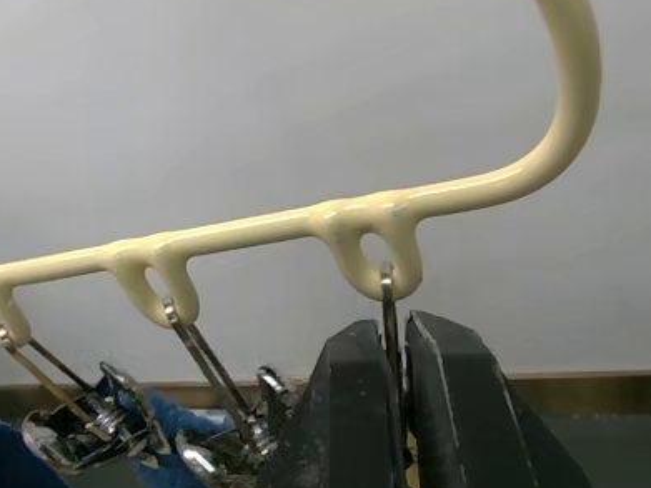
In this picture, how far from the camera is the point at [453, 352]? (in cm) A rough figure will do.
8
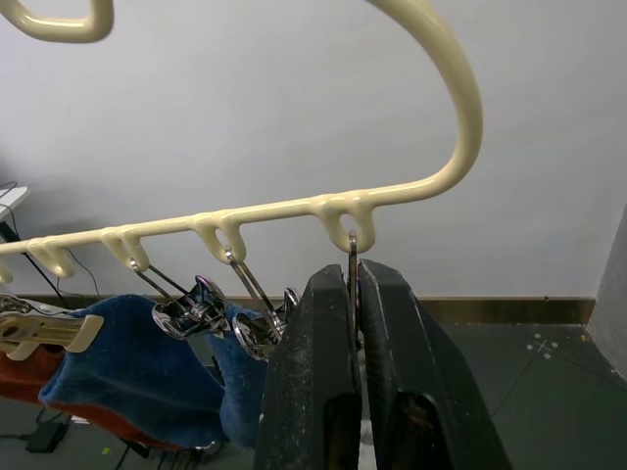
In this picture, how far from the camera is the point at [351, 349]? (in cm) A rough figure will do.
7
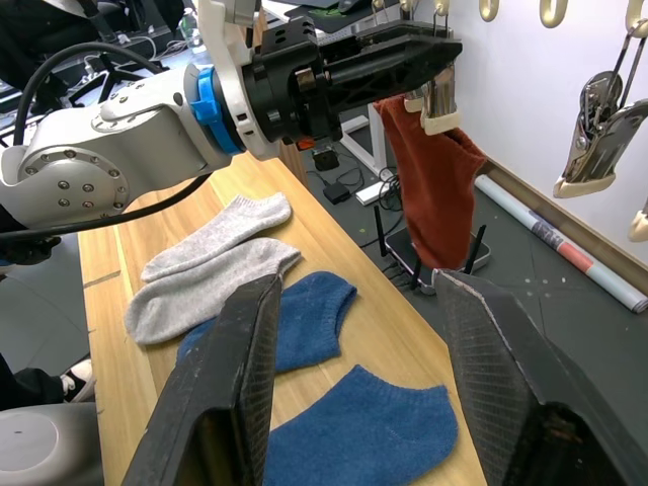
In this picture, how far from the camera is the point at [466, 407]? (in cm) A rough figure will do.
8
